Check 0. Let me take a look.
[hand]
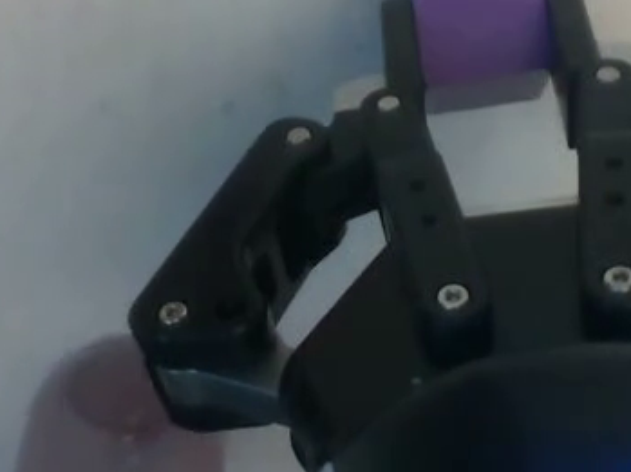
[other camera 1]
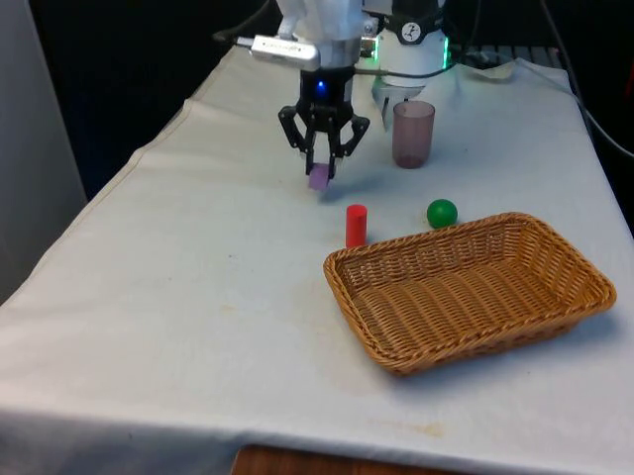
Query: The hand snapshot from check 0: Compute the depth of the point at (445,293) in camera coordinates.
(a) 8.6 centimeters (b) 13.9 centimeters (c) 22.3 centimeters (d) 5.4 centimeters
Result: (b) 13.9 centimeters
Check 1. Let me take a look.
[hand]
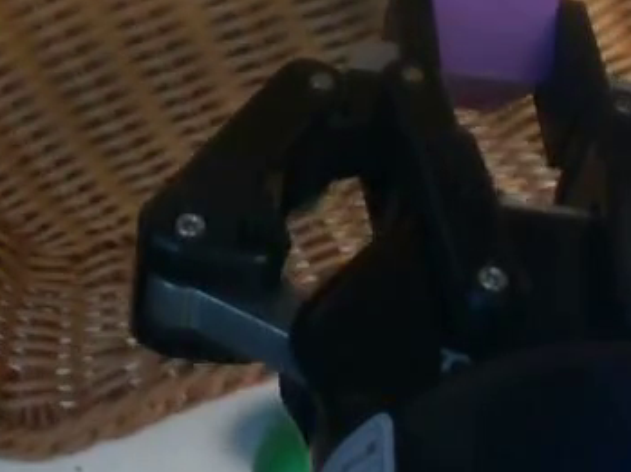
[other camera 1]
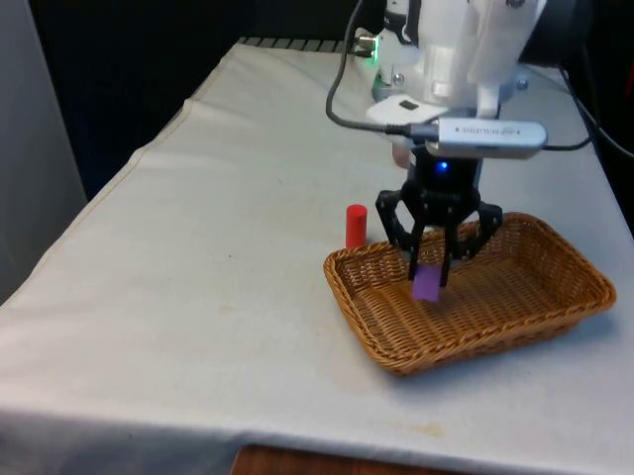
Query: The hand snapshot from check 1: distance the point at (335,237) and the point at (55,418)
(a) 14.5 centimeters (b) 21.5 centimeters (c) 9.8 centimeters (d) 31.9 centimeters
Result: (c) 9.8 centimeters
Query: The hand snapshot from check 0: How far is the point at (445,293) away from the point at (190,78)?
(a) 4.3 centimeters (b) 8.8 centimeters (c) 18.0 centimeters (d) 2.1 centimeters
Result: (c) 18.0 centimeters
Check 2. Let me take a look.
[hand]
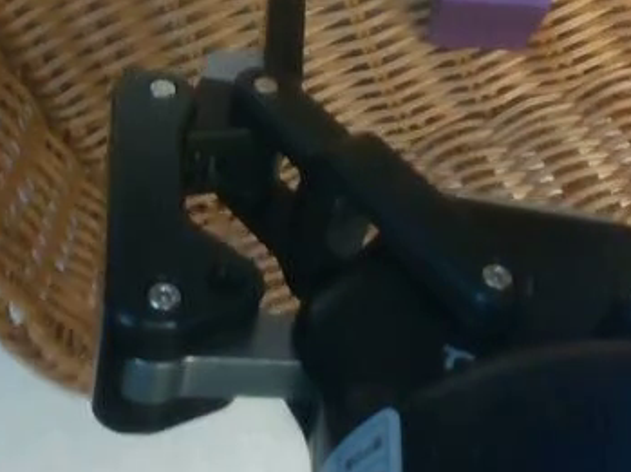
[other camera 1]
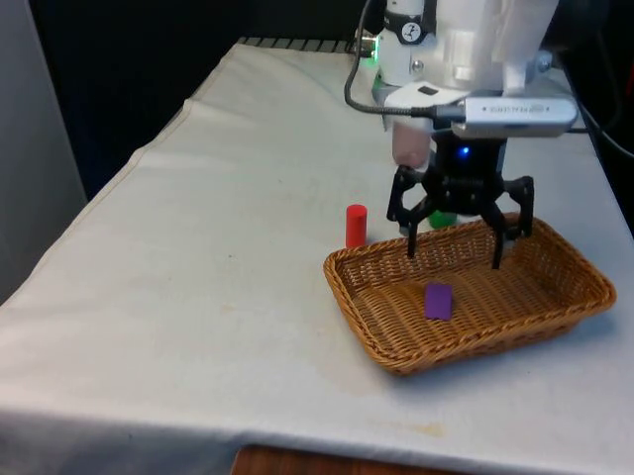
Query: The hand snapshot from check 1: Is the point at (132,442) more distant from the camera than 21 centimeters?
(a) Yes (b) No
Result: (a) Yes
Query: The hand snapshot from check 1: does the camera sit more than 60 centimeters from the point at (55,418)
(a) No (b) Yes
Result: (a) No
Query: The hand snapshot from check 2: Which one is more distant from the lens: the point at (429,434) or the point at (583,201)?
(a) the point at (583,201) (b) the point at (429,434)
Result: (a) the point at (583,201)
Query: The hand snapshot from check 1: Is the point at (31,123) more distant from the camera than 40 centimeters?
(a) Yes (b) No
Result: (b) No
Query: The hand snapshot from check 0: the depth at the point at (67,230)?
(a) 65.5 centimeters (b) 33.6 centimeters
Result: (b) 33.6 centimeters
